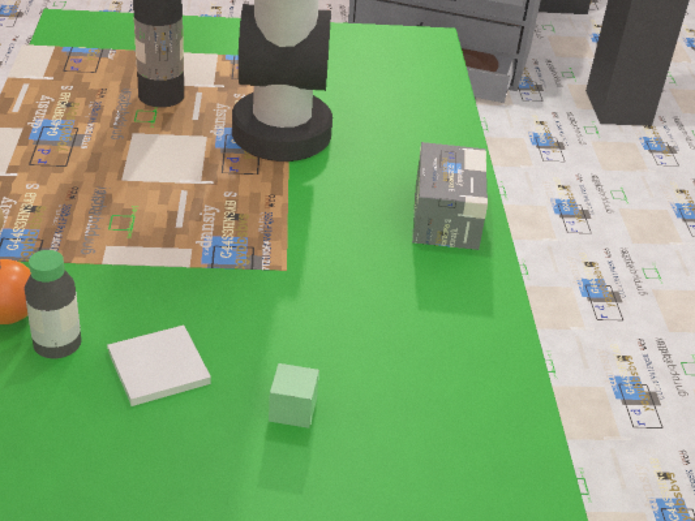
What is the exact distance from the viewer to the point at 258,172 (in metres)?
1.252

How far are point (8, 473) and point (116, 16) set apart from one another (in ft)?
2.796

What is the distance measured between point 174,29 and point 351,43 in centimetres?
32.4

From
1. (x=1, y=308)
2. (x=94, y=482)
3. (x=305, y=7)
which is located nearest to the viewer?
(x=94, y=482)

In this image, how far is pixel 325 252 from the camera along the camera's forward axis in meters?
1.145

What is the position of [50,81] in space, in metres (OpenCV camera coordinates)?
(-0.392, -0.236, 1.381)

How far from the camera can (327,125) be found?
1.284m

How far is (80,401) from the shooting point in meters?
0.950

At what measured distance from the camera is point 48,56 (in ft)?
4.696

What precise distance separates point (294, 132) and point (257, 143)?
0.046m

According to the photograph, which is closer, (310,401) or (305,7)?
(310,401)

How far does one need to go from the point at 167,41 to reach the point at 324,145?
0.765ft

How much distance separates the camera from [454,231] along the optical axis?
1.153 m

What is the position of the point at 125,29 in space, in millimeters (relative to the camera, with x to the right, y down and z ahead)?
(-320, -334, 1511)

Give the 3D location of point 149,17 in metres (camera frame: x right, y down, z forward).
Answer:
(-0.241, -0.295, 1.272)

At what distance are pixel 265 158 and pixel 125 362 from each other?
37.9cm

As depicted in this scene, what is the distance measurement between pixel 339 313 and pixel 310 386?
149mm

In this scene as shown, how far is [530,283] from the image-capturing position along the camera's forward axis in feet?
8.252

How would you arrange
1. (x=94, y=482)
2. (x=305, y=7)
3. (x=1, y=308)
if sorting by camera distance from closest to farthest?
(x=94, y=482) < (x=1, y=308) < (x=305, y=7)

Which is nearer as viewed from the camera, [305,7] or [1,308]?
[1,308]

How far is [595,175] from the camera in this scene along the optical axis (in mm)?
2904

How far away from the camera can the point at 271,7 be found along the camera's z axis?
115.7 cm
